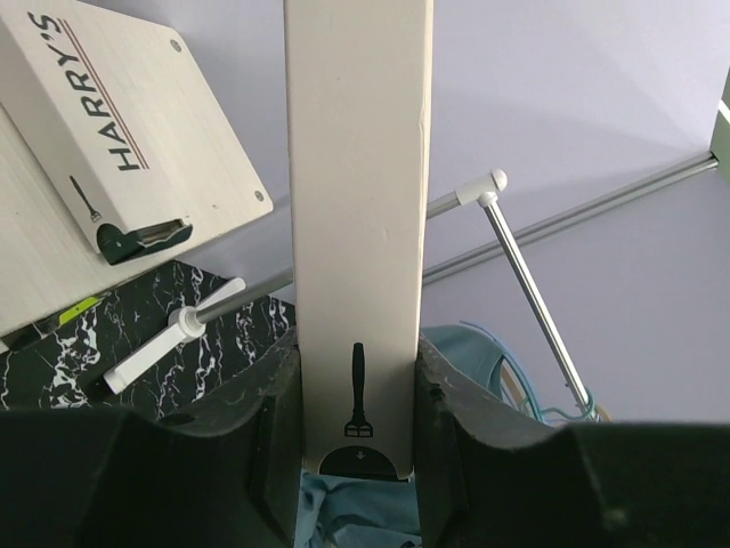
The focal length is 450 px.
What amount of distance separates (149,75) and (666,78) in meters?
0.71

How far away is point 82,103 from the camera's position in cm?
24.7

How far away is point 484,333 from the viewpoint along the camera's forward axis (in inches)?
31.38

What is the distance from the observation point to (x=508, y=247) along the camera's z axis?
1.932ft

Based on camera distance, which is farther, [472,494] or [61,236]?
[61,236]

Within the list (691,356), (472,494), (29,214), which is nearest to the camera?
(472,494)

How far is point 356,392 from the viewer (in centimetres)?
12.1

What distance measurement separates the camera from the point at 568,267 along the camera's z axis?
959 millimetres

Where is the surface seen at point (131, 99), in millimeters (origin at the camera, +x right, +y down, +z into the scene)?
(-179, -136, 336)

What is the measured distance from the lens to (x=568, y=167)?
0.82m

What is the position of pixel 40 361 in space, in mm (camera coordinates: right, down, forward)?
(-400, 102, 539)

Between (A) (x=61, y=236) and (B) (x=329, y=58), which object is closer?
(B) (x=329, y=58)

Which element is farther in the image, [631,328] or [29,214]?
[631,328]

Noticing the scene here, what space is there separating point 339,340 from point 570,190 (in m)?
0.90

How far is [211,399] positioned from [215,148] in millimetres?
375

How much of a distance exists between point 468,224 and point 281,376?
34.65 inches

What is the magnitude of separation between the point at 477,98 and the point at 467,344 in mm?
414

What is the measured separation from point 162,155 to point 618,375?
89.5cm

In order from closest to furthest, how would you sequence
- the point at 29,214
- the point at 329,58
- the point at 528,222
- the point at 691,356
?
the point at 329,58, the point at 29,214, the point at 691,356, the point at 528,222

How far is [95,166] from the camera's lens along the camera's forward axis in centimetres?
23.8

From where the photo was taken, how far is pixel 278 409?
87 mm

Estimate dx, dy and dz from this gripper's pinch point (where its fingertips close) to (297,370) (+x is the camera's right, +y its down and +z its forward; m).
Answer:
(-0.015, 0.003, -0.039)

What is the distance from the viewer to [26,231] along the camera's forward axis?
228 millimetres

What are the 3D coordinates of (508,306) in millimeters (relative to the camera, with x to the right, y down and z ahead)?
(313, 62, 983)

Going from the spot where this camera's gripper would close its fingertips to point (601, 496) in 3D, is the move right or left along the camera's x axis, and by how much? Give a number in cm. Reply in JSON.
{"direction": "right", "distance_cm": 2.1}

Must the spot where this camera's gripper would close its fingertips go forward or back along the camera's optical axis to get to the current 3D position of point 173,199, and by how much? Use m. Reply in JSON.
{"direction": "forward", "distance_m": 0.137}

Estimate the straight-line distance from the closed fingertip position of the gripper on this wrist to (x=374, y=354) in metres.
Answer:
0.03
